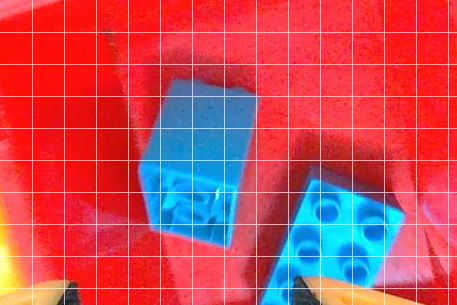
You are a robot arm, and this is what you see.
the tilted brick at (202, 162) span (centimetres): 5.5
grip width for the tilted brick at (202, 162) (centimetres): 3.2
